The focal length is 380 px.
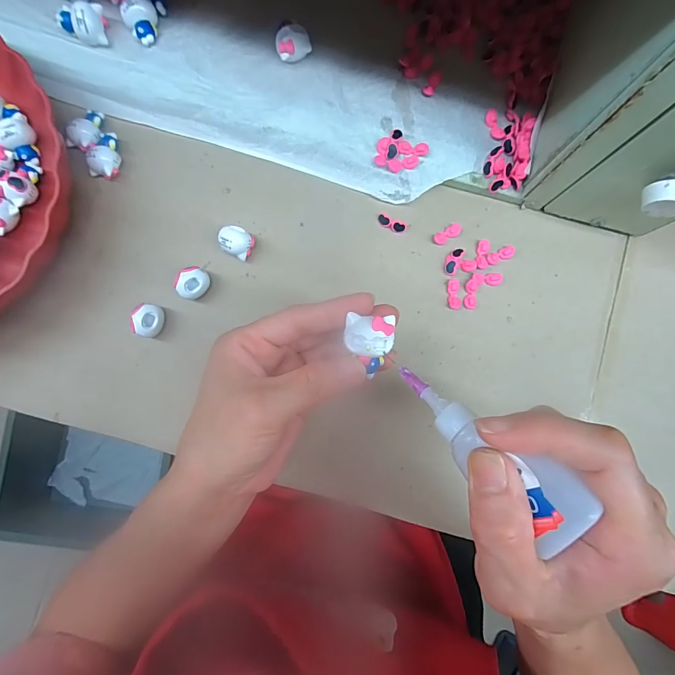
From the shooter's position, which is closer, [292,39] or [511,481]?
[511,481]

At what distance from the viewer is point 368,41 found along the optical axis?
0.303 metres

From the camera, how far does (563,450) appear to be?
13.1 cm

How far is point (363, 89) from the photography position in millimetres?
304

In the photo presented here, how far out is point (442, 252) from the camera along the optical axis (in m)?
0.310

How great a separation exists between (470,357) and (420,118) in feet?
0.642

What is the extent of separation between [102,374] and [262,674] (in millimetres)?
233

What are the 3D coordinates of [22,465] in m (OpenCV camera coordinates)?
(-0.714, 0.290, 0.857)

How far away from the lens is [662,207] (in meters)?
0.237

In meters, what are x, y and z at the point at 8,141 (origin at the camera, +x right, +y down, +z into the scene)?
(-0.253, -0.150, 0.290)

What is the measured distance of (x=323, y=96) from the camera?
0.988ft

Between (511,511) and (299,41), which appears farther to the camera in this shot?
(299,41)

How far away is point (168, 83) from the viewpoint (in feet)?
0.970

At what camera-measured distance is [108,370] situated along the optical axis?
0.302m

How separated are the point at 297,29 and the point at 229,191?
13.0 centimetres

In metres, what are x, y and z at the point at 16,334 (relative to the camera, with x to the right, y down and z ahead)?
(-0.252, -0.002, 0.296)

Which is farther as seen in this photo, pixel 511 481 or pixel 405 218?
pixel 405 218

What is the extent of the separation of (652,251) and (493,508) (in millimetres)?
301

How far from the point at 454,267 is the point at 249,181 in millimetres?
184

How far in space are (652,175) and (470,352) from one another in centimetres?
16.3

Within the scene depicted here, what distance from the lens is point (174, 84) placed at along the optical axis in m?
0.296
